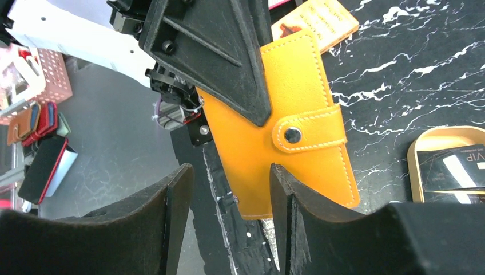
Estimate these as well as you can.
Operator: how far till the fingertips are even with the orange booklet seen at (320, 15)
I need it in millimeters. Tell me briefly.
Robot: Estimated 399 millimeters.
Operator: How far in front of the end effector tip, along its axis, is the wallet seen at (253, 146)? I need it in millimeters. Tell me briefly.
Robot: That'd be 15 millimeters.
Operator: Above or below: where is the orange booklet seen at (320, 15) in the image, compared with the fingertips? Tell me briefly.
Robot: The orange booklet seen at (320, 15) appears above the fingertips in the image.
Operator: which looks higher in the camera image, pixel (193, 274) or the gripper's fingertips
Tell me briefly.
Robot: The gripper's fingertips are higher in the camera image.
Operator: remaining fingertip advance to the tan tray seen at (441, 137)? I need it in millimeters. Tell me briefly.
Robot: Still 144 millimeters.
